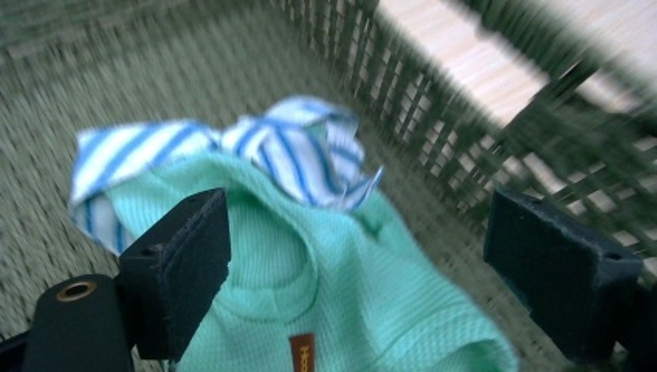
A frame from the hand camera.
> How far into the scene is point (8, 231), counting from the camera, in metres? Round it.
0.17 metres
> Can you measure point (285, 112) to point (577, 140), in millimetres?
146 millimetres
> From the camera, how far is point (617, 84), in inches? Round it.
4 inches
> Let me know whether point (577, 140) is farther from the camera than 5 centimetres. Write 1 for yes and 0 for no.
1
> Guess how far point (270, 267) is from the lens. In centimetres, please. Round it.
16 centimetres
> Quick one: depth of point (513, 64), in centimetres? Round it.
25 centimetres
